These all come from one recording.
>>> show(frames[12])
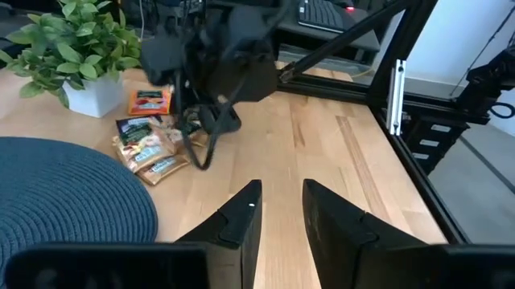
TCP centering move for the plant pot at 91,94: Left: 24.6 cm and up: 0.0 cm
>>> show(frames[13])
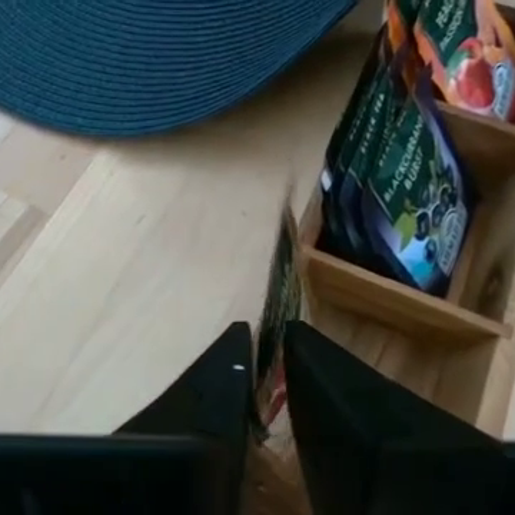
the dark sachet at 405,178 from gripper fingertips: 9.5 cm
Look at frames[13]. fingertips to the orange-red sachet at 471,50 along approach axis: 11.2 cm
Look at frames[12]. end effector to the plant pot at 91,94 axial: 26.8 cm
